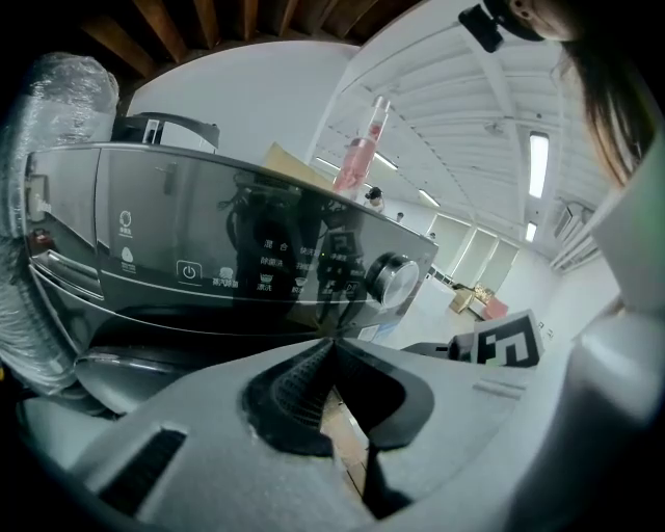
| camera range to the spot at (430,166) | 113 in |
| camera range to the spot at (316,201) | 4 in |
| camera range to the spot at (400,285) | 7 in |
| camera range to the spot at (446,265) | 177 in |
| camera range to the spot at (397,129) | 86 in |
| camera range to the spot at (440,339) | 84 in |
